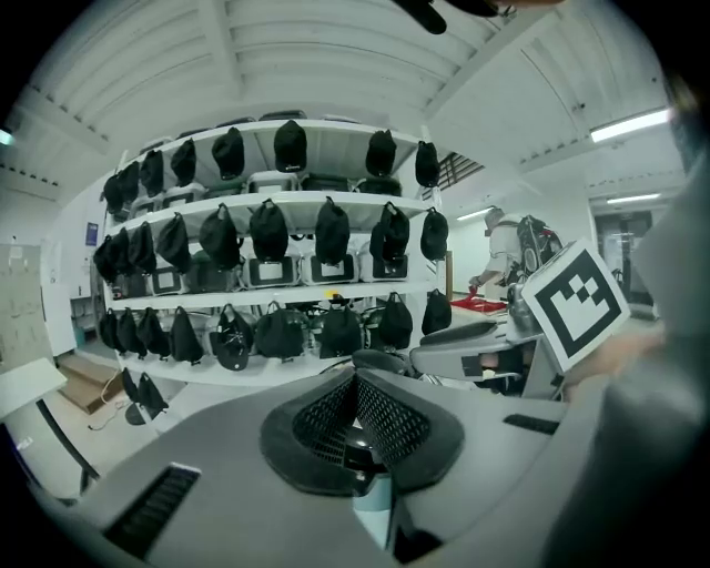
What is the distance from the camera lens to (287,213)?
800 mm

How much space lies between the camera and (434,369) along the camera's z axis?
13.1 centimetres

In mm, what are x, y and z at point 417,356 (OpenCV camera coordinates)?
(60, 66, 144)

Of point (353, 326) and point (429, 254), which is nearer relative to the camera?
point (353, 326)

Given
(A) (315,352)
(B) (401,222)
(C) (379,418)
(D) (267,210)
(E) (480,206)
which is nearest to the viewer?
(C) (379,418)

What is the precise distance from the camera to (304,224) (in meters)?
1.08

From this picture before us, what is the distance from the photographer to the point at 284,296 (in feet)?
2.16

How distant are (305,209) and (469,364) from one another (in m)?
0.84

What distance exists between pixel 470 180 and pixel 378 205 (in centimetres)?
359.3

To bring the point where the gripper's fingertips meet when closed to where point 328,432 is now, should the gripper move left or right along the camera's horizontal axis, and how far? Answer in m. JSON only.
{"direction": "left", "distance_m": 0.021}

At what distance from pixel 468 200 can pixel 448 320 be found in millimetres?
4441

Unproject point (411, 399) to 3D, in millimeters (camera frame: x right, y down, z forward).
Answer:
(25, 50, 64)

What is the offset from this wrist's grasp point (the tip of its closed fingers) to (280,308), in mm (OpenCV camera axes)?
(-297, 38, 521)

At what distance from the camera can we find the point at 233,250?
1.893ft

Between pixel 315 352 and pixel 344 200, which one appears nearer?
pixel 344 200

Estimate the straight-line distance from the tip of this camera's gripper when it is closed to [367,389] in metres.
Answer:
0.02

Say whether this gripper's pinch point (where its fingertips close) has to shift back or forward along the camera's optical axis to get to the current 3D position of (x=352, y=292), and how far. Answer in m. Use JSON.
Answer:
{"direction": "forward", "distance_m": 0.613}

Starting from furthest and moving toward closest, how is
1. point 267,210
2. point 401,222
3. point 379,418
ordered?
point 401,222 → point 267,210 → point 379,418

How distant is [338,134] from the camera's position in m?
0.71

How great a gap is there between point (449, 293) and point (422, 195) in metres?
3.47

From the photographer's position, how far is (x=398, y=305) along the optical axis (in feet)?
2.33

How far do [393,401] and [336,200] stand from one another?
2.451 ft

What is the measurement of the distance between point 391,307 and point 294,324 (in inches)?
20.51

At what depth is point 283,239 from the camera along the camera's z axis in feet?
2.00

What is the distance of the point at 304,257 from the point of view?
865mm

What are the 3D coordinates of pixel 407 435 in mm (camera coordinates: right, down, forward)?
(24, 65, 57)

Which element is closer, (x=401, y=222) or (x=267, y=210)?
(x=267, y=210)
